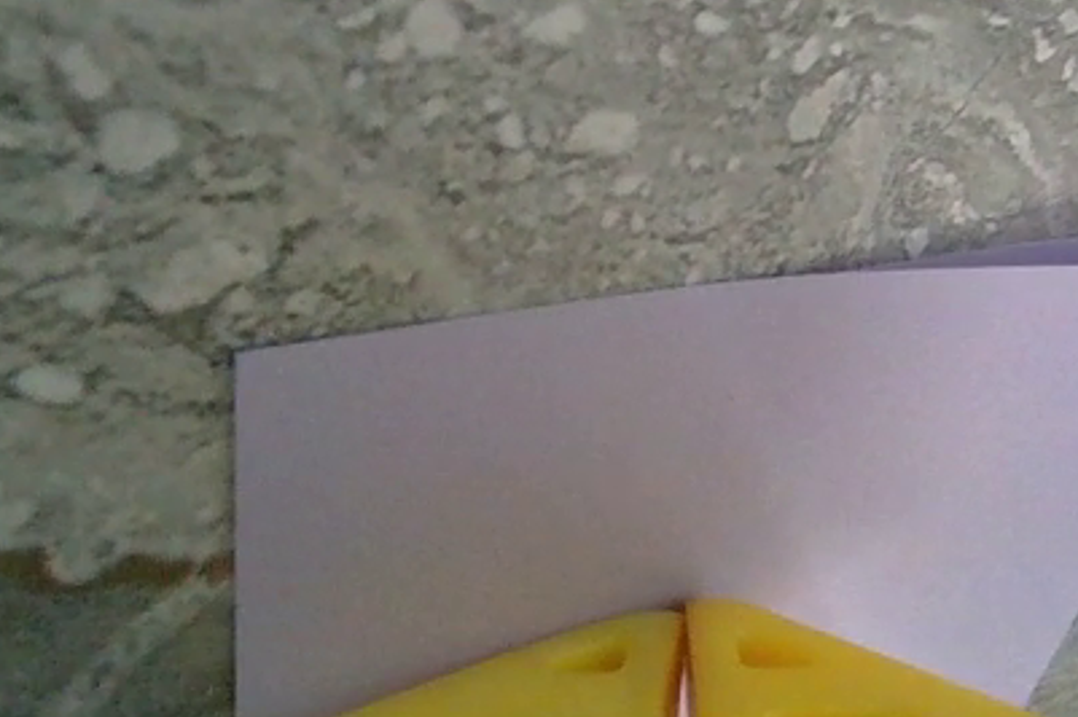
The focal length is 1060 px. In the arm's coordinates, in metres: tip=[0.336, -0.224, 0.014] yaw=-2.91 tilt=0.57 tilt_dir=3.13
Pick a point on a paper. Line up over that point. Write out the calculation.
Paper: at (907, 460)
Spot straight below the gripper: (667, 654)
Offset right in the image: about 0.024 m
Offset up in the image: about 0.013 m
Image right, in the arm's axes = (cos(yaw), sin(yaw)) = (cos(-2.91), sin(-2.91)) = (-0.973, -0.230)
Image up, in the arm's axes = (-sin(yaw), cos(yaw)) = (0.230, -0.973)
Move = offset right * image right + offset up * image up = 0.024 * (-0.973, -0.230) + 0.013 * (0.230, -0.973) = (-0.020, -0.018) m
Target = tip + move = (0.336, -0.224) + (-0.020, -0.018) = (0.316, -0.242) m
Distance to move = sqrt((-0.020)^2 + (-0.018)^2) = 0.027 m
Lined up already (within 0.02 m)? 0.027 >= 0.02, so no
